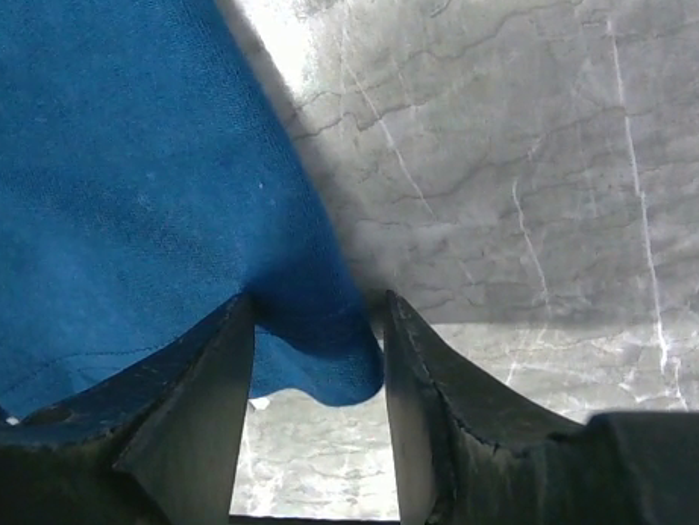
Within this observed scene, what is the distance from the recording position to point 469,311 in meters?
0.146

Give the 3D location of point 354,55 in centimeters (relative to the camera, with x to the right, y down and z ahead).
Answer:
(0.1, -3.9, 10.9)

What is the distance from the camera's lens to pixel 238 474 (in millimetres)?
223

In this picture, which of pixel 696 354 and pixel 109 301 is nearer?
pixel 696 354

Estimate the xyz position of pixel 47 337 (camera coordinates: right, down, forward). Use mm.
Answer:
(-92, 23, 180)

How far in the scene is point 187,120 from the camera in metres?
0.121

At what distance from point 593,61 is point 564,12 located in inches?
0.40

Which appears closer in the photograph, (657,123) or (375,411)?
(657,123)

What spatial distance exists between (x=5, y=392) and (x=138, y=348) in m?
0.062

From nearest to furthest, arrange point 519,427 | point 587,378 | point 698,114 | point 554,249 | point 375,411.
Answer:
1. point 519,427
2. point 698,114
3. point 554,249
4. point 587,378
5. point 375,411

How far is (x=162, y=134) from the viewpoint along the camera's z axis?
0.408 feet

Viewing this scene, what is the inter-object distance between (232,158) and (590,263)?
8.0 centimetres

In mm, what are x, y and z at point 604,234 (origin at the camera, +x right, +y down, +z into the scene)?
(53, -6, 124)

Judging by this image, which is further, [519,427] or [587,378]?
[587,378]

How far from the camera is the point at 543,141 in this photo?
0.113 m

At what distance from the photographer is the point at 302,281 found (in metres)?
0.141

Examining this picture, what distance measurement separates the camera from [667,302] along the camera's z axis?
0.434 ft

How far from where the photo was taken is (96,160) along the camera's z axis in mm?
133

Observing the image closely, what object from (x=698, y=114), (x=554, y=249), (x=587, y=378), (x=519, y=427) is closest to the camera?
(x=519, y=427)

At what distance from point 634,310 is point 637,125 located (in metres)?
0.047

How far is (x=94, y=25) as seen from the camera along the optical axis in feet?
0.365

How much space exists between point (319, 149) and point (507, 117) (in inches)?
1.51

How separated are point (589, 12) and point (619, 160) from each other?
0.096ft
